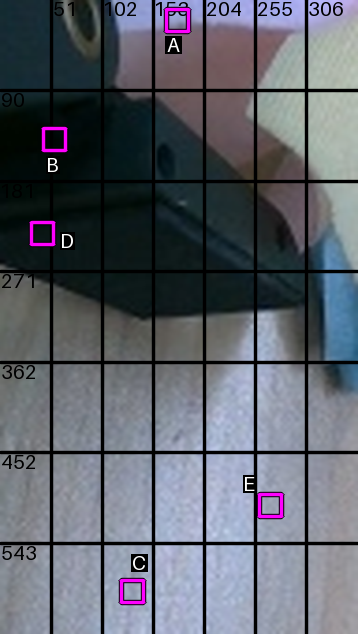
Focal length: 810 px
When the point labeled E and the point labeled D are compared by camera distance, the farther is the point labeled E.
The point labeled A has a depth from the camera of 87 mm.
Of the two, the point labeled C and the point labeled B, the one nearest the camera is the point labeled B.
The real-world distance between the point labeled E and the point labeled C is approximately 23 mm.
